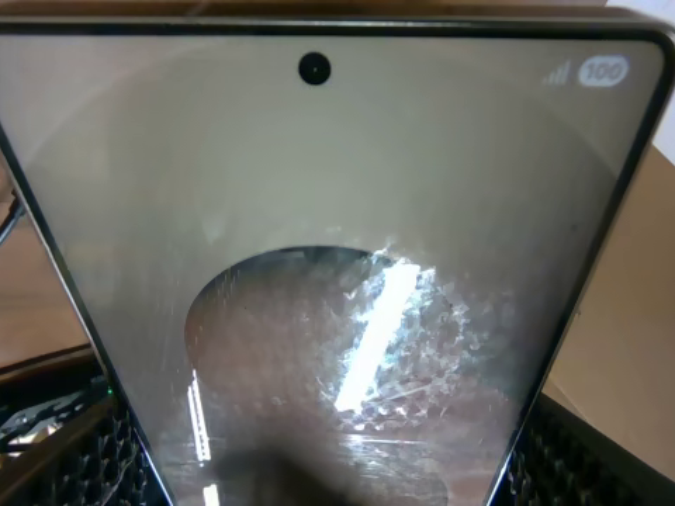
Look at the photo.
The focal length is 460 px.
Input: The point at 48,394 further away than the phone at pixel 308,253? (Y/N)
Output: Y.
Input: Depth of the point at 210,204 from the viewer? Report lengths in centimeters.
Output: 6.4
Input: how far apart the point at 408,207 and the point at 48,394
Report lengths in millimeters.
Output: 446
